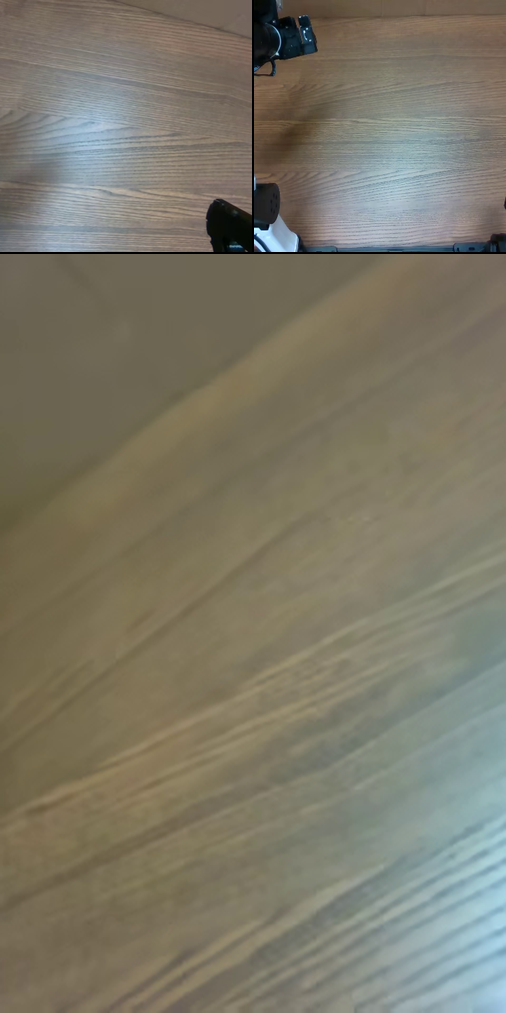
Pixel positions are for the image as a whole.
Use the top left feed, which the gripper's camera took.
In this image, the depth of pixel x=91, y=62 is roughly 437 millimetres.
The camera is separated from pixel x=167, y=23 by 504 millimetres.
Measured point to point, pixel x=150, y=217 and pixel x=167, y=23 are 407 millimetres apart.
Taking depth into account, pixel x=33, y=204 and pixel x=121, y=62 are 313 millimetres apart.
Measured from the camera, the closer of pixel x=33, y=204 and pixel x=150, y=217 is pixel x=33, y=204.
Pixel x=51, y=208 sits 387 millimetres from the camera.
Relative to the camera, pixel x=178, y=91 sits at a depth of 498 millimetres.
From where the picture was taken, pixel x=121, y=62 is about 459 millimetres away.
